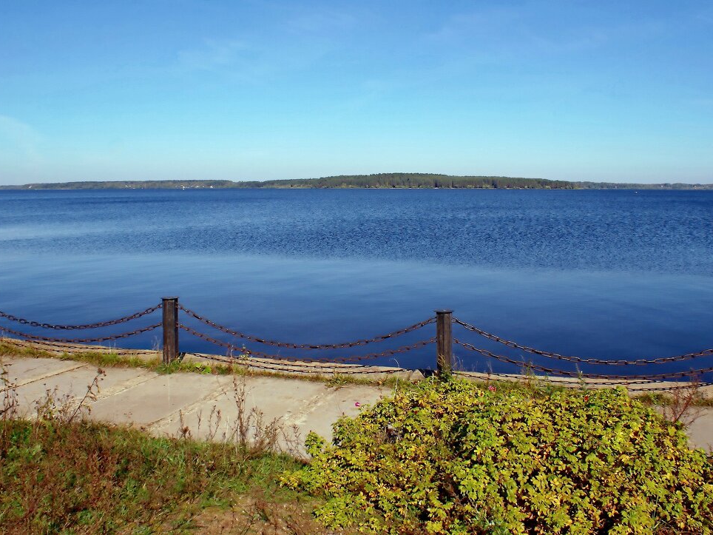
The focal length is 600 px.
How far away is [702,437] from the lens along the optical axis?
22.4ft

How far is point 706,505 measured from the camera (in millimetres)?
4294

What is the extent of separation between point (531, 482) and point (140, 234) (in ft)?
165

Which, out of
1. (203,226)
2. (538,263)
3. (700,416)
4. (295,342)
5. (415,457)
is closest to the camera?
(415,457)

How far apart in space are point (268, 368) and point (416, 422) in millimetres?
5730

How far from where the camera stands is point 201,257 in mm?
34720

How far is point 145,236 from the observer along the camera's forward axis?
159 feet

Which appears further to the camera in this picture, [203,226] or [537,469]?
[203,226]

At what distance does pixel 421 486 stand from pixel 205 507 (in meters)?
1.97

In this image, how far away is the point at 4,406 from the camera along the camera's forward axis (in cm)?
811

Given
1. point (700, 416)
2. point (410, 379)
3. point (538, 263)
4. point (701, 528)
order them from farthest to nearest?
point (538, 263) > point (410, 379) > point (700, 416) > point (701, 528)

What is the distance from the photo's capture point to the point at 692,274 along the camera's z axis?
2666 centimetres

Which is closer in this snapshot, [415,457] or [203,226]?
[415,457]

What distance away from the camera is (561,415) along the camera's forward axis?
4.78 metres

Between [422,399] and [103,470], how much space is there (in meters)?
3.12

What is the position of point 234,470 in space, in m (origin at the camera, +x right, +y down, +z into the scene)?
(-1.19, 1.99, 5.98)

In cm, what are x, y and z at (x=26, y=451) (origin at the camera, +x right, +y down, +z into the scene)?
(-334, 186, 631)

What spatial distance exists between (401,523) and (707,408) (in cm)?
541

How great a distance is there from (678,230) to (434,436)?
179 ft

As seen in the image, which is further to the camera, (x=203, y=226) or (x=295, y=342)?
(x=203, y=226)

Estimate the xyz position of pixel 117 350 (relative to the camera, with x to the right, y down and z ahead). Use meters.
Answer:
(-4.52, 1.57, 11.71)

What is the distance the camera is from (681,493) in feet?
14.0

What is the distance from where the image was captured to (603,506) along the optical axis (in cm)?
423
